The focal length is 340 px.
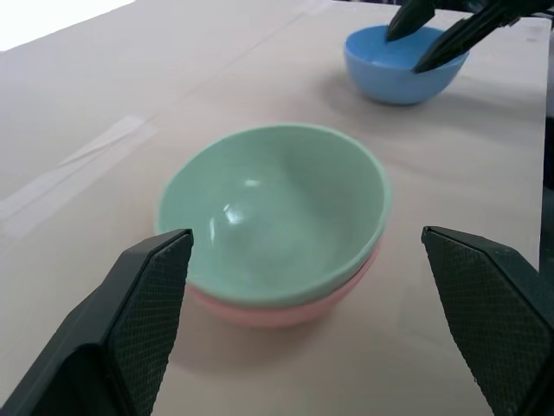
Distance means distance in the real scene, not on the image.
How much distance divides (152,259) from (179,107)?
377 mm

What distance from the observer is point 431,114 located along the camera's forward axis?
35.2cm

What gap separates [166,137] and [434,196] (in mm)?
274

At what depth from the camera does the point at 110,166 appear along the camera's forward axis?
343 mm

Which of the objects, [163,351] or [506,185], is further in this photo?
[506,185]

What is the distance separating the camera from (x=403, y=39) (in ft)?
1.28

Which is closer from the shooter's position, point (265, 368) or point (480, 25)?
point (265, 368)

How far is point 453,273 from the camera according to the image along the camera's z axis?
0.09 m

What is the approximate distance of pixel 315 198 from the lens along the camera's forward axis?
9.88 inches

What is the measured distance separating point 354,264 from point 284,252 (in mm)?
75

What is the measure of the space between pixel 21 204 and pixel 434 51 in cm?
41.0

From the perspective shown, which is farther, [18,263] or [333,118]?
[333,118]

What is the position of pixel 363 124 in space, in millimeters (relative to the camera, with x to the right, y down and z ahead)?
(89, -88, 351)

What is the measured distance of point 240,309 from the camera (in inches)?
6.74

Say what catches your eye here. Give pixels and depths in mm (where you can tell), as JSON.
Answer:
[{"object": "blue bowl", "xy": [403, 63]}, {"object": "pink bowl", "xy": [279, 317], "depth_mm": 178}]

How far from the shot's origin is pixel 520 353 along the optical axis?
6.3 centimetres

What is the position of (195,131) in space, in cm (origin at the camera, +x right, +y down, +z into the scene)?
(-8.9, -8.6, 37.3)

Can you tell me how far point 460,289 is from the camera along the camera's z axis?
8.2 cm
